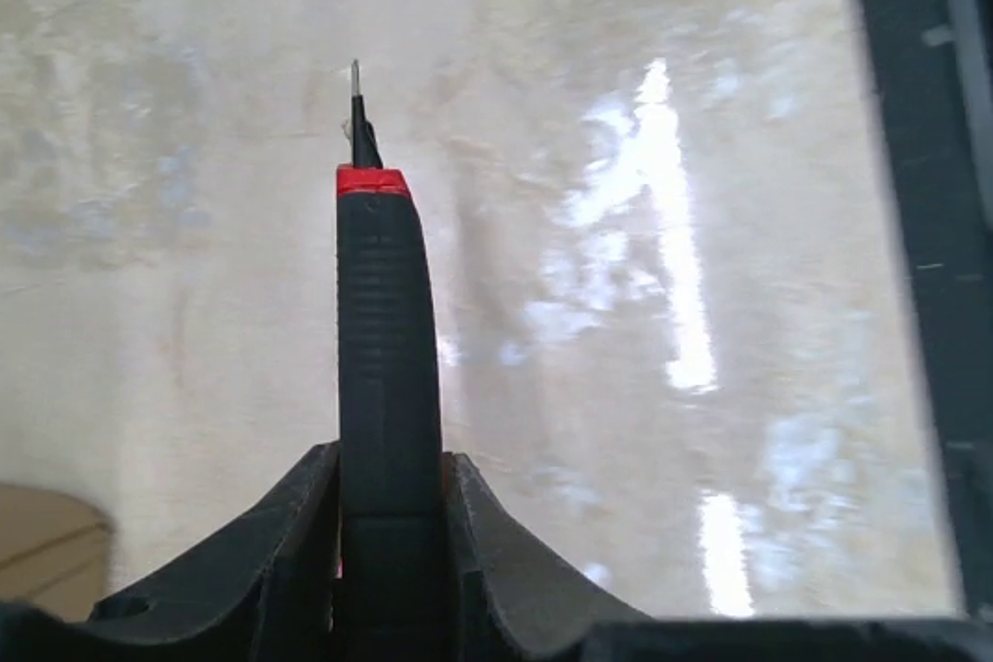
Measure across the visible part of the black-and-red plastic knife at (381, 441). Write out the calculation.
True span ≈ 1.6 cm
Opposite edges: (341, 442), (441, 441)
Span in pixels = √((441 − 341)² + (442 − 441)²) = 100 px
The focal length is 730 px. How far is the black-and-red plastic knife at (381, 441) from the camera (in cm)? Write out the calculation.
Distance = focal length × true span / span in pixels = 730 × 1.6 / 100 = 11.7 cm
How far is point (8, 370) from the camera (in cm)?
25.6
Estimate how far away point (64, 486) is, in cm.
25.3
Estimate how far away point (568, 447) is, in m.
0.235
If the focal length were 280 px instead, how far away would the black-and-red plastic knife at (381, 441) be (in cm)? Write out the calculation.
Distance = focal length × true span / span in pixels = 280 × 1.6 / 100 = 4.5 cm
